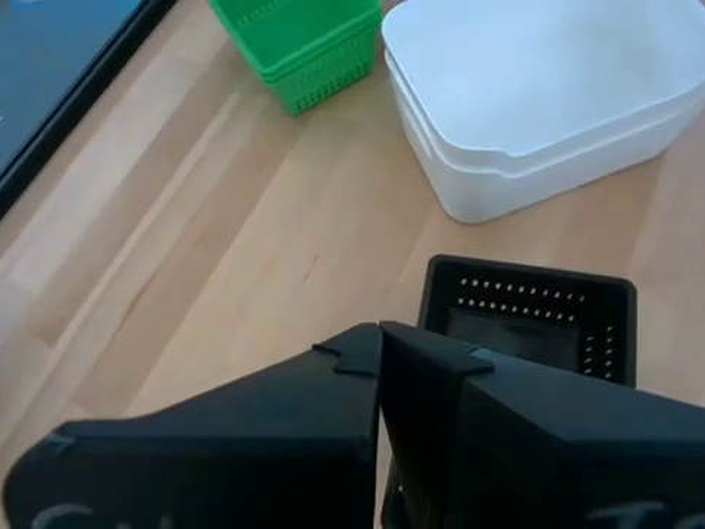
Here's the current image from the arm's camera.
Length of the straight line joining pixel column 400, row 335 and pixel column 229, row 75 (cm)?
49.8 cm
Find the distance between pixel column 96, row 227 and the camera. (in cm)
44.2 cm
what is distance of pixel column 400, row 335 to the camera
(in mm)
92 mm
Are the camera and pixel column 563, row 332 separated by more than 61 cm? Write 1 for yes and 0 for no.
0
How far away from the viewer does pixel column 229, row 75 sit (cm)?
51.4 cm
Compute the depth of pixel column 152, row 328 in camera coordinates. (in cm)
38.9 cm
